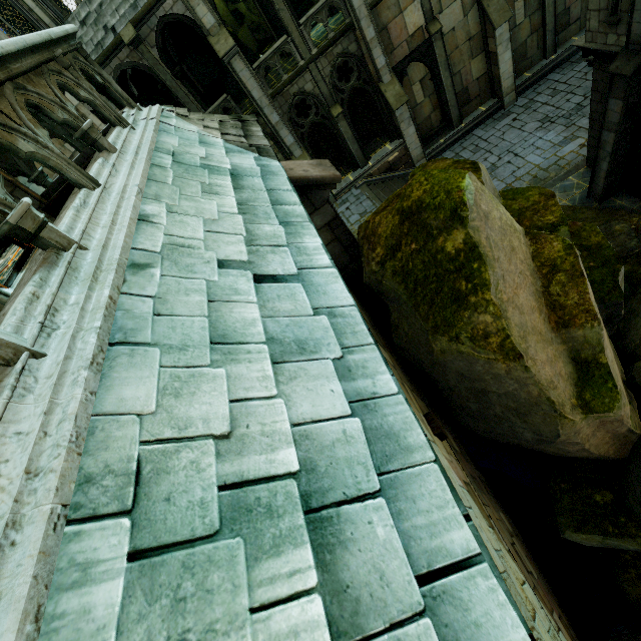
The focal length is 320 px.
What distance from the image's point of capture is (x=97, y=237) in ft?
7.88

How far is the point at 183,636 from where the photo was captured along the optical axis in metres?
1.04

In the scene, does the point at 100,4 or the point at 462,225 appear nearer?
the point at 462,225

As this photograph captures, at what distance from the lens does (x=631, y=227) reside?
1187cm

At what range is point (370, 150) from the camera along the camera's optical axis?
2078cm

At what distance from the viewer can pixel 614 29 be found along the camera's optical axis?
9.85 metres

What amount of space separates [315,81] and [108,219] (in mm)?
18379

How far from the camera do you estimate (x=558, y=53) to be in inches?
734

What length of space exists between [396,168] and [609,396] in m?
19.1

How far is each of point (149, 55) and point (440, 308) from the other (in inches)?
705

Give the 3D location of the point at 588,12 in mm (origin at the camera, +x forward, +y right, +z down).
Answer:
(10227, 8549, -9827)

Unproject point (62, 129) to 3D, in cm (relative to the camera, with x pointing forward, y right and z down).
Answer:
(475, -382, -283)

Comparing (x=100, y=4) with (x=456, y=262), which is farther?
(x=100, y=4)

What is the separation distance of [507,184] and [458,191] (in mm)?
15768

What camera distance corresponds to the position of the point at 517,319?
4.26 metres

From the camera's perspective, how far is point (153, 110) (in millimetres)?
4961

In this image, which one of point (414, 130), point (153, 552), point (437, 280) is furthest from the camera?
point (414, 130)

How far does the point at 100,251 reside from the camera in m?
2.23

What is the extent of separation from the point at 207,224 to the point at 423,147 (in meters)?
20.7

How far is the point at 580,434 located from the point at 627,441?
1514 mm

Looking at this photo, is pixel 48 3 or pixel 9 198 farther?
pixel 48 3

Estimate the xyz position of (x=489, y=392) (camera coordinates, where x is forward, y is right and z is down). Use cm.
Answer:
(479, 252, 107)

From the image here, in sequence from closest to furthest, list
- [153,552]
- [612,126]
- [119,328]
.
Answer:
[153,552]
[119,328]
[612,126]
